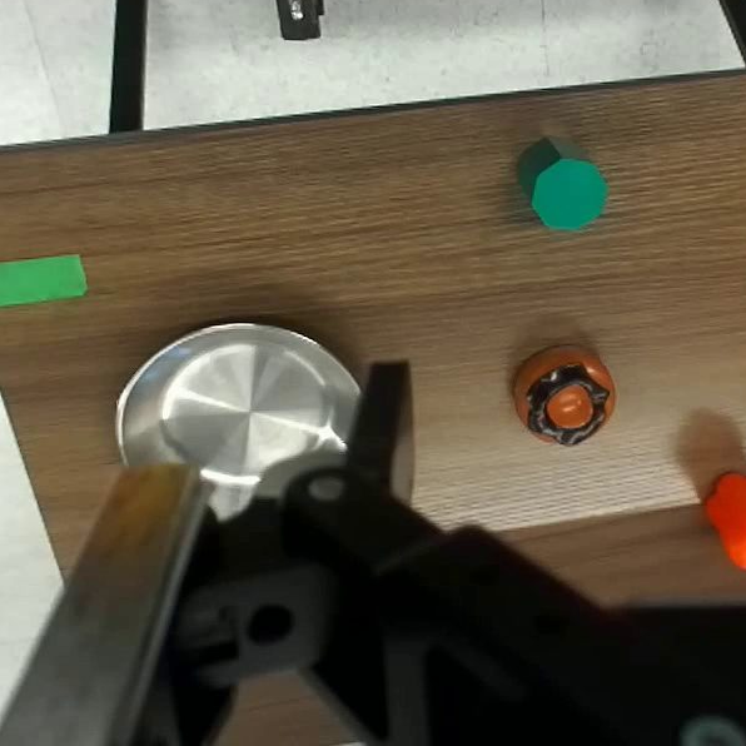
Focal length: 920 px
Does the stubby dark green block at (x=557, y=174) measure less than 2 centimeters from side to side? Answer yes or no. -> No.
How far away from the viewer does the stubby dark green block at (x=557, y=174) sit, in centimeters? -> 47.0 centimeters.
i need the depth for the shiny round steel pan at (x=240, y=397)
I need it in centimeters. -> 52.4 centimeters.
